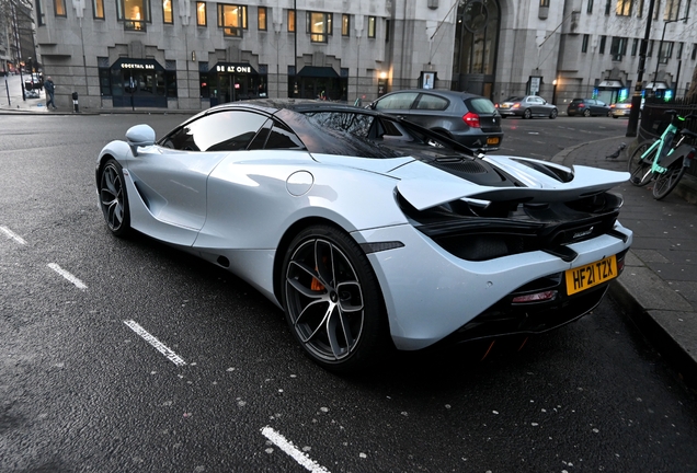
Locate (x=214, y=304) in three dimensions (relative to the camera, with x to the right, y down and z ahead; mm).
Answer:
(-921, 470, 3662)

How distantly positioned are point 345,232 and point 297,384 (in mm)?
820

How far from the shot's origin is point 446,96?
11.9 meters

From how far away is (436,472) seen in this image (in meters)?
2.13

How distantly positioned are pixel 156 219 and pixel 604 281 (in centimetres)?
323

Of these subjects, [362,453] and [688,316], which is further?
[688,316]

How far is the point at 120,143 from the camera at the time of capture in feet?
16.1

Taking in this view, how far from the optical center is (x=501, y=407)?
8.51 ft

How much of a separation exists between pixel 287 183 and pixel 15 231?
3.59 meters

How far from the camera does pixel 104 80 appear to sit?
34438 mm

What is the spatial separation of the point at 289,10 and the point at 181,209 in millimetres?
38281

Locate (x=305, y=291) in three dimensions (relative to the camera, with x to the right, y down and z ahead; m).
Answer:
(-0.23, 0.30, 2.89)

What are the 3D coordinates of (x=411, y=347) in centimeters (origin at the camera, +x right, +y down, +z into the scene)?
(29, 52, 249)

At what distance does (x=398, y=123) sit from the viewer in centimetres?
411

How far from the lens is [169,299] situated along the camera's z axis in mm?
3711

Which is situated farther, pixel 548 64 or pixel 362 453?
pixel 548 64

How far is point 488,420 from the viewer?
8.15 feet

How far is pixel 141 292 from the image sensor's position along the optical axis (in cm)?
380

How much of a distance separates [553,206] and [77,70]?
122 feet

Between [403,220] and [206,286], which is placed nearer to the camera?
[403,220]

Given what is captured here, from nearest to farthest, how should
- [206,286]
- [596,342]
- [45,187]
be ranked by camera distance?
[596,342]
[206,286]
[45,187]

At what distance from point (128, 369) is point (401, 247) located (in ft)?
5.19

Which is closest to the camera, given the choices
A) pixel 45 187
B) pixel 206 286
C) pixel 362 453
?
pixel 362 453
